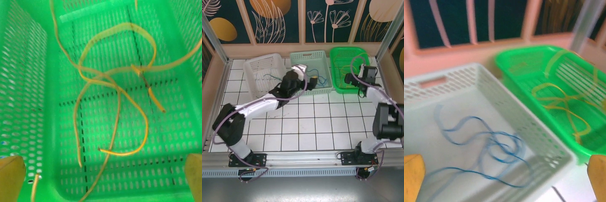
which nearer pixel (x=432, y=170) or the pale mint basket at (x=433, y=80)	pixel (x=432, y=170)
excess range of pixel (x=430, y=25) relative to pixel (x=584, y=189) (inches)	2.3
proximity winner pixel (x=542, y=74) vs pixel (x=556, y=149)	pixel (x=556, y=149)
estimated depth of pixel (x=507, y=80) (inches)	16.4
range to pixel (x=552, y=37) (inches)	23.7
